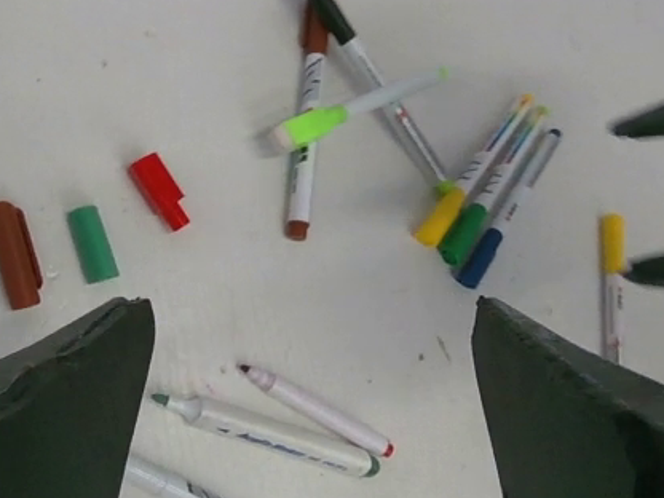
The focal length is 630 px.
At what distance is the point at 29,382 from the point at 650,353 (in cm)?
43.1

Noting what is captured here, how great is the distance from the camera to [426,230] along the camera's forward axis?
340 millimetres

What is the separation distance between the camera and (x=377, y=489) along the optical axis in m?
0.30

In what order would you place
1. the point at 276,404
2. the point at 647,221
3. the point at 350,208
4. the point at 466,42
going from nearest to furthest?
the point at 276,404 < the point at 350,208 < the point at 466,42 < the point at 647,221

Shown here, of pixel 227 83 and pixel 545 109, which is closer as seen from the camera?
pixel 227 83

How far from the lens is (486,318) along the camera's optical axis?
0.14 m

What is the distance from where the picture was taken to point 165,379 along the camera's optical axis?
0.848ft

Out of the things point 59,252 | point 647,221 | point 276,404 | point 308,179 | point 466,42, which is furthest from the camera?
point 647,221

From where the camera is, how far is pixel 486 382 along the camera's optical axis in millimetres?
141

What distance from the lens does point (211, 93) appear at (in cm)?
29.7

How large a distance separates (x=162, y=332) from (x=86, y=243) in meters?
0.05

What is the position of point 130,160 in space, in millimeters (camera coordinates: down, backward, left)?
(-39, -269, 88)

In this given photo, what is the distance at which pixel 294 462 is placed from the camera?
0.921 feet

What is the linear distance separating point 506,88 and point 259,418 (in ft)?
0.88

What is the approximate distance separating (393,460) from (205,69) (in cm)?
21.0

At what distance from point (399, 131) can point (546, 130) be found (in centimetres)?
13.3

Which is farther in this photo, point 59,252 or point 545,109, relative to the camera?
point 545,109

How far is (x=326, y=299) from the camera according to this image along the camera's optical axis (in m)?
0.31

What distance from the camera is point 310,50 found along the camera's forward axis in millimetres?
324

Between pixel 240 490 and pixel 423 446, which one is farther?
pixel 423 446

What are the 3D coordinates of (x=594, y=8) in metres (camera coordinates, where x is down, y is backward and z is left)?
(-0.186, -0.486, -0.203)

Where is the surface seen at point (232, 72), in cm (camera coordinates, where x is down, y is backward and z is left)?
(-8.7, -30.5, 4.9)
